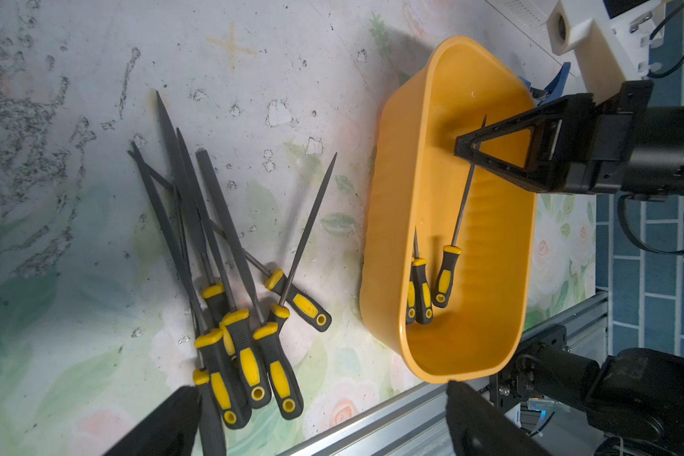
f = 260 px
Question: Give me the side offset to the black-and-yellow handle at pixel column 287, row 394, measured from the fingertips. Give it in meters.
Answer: 0.023 m left

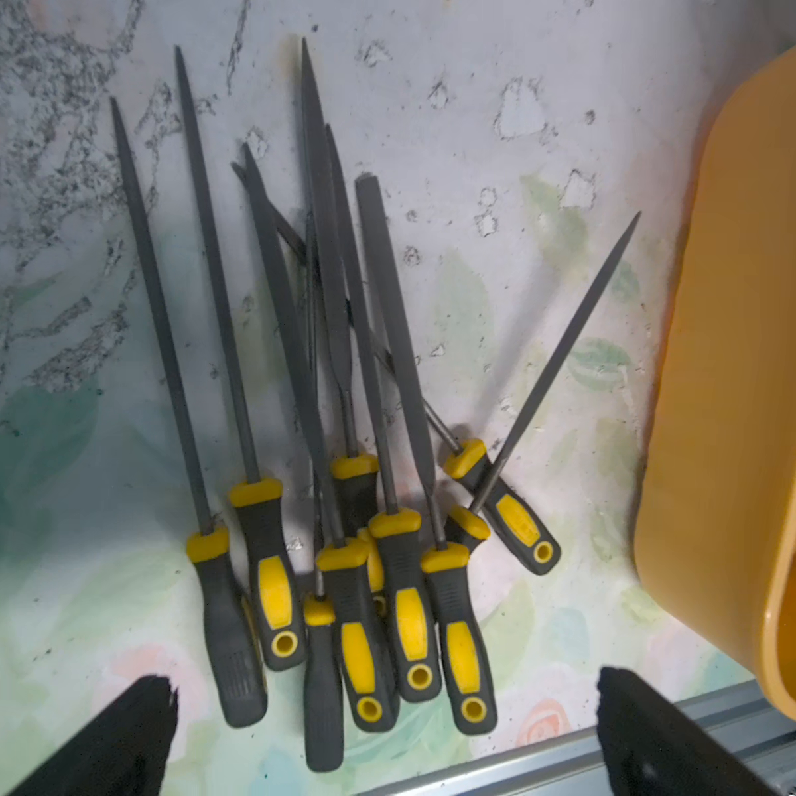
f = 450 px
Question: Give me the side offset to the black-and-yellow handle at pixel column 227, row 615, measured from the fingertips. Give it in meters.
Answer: 0.049 m left

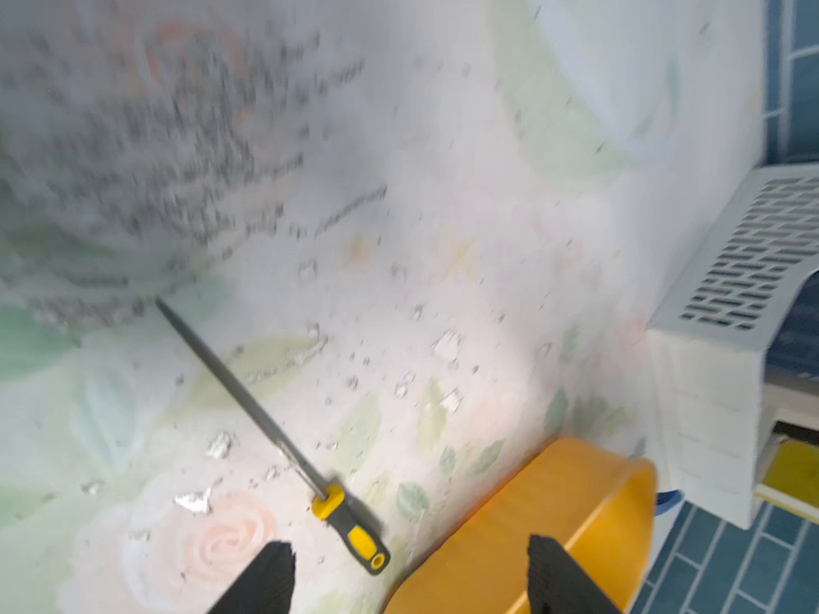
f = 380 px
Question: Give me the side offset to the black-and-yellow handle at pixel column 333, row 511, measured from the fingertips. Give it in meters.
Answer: 0.038 m left

